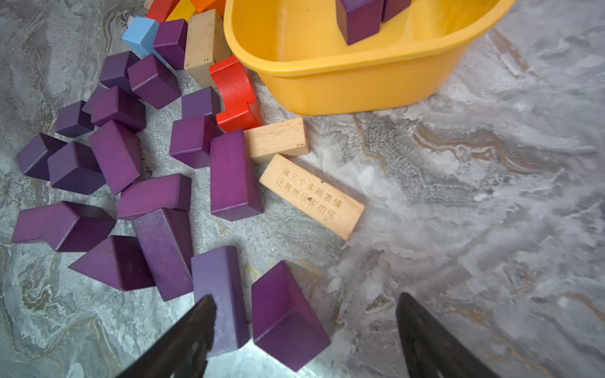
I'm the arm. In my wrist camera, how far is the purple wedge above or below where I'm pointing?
Roughly 2.4 centimetres down.

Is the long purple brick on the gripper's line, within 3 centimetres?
no

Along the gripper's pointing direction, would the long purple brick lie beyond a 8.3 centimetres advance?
no

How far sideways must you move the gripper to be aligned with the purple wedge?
Should be 0.9 centimetres to the left.

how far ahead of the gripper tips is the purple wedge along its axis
Around 1.3 centimetres to go.

